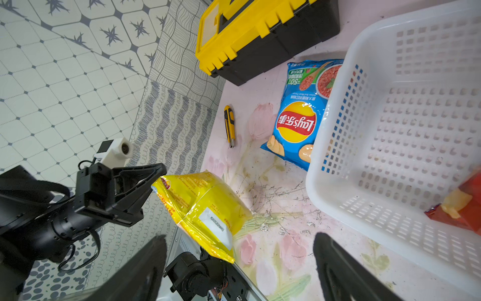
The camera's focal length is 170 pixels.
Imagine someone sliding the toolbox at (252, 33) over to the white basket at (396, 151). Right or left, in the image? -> right
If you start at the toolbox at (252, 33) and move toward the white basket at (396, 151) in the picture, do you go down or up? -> down
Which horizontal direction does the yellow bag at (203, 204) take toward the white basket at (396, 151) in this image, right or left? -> right
